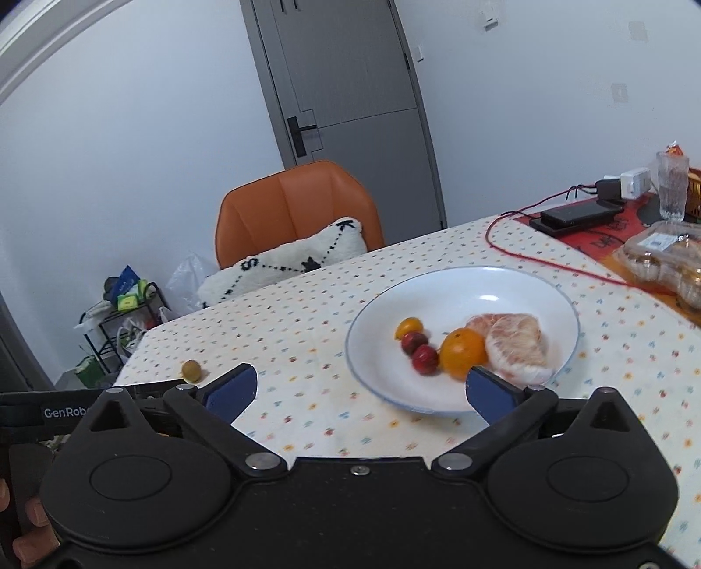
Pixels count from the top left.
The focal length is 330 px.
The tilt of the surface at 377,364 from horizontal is 44°.
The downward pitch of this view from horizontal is 25°.
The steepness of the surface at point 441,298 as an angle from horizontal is 40°.
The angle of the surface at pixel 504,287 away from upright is 43°.
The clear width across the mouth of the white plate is 19.3cm.
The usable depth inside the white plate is 3.3cm.
